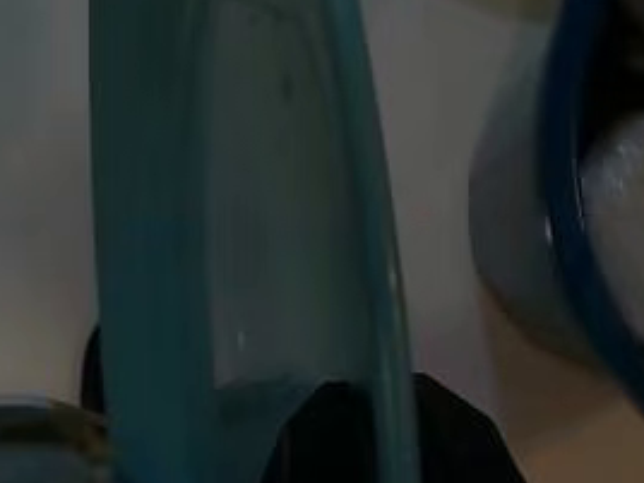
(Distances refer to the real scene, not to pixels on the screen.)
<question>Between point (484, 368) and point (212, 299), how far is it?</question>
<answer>They're about 508 millimetres apart.</answer>
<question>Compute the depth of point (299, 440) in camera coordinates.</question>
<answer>82 millimetres or so.</answer>
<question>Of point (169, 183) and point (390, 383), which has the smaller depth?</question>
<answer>Point (390, 383), by the look of it.</answer>
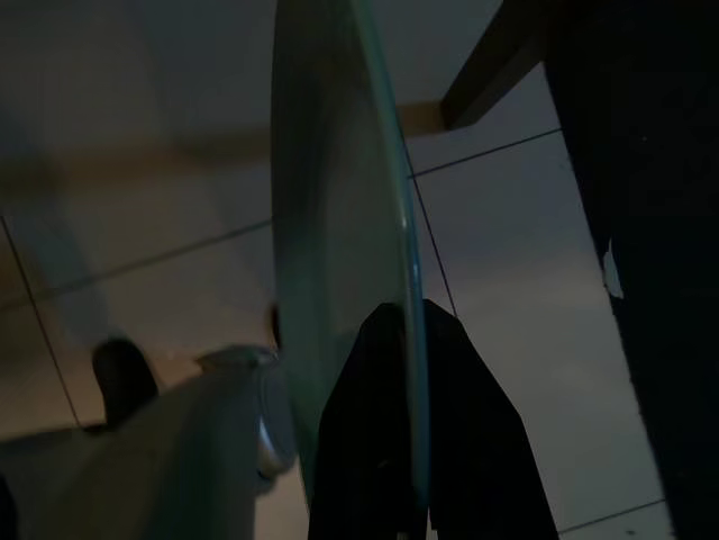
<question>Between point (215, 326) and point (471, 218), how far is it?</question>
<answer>They're about 418 millimetres apart.</answer>
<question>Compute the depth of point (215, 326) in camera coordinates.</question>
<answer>678 millimetres or so.</answer>
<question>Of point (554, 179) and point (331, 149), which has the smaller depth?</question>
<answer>Point (331, 149), by the look of it.</answer>
